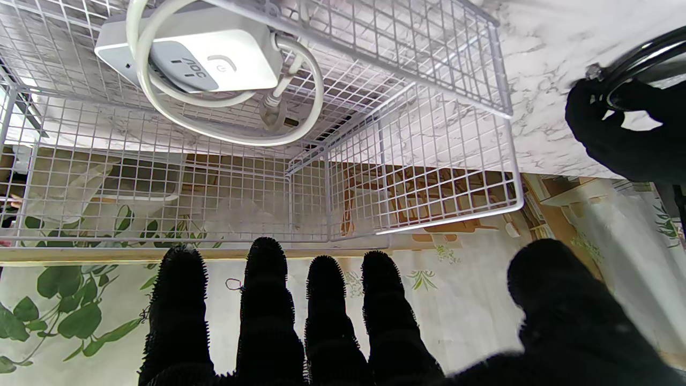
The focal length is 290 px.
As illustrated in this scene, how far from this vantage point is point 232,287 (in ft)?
2.12

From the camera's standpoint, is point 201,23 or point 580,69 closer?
point 201,23

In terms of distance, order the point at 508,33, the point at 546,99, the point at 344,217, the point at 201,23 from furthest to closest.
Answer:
the point at 344,217, the point at 546,99, the point at 508,33, the point at 201,23

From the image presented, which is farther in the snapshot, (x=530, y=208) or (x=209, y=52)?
(x=530, y=208)

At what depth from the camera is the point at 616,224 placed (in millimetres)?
1079

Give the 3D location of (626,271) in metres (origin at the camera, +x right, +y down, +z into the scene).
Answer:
(1.015, 0.263, 1.004)

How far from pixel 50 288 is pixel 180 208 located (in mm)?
279

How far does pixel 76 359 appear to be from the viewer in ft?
1.79

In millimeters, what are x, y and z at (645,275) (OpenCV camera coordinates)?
(1091, 278, 1010)

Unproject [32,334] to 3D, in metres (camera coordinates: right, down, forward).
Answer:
(-0.571, 0.261, 0.538)

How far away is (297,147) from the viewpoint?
484 millimetres

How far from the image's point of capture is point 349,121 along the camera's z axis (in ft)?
1.31

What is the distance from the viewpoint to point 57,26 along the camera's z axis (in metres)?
0.22

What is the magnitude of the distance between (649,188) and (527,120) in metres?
1.18

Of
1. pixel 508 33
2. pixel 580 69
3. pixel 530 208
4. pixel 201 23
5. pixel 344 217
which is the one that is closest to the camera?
pixel 201 23

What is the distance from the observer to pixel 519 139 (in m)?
0.48

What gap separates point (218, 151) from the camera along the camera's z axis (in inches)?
19.24

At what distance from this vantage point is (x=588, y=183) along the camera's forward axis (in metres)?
1.13

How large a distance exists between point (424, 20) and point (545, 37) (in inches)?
4.60

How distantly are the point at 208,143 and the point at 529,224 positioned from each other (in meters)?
1.00

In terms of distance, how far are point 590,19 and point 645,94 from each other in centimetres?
12.9

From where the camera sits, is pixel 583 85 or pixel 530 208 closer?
pixel 583 85

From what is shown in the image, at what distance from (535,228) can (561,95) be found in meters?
0.76
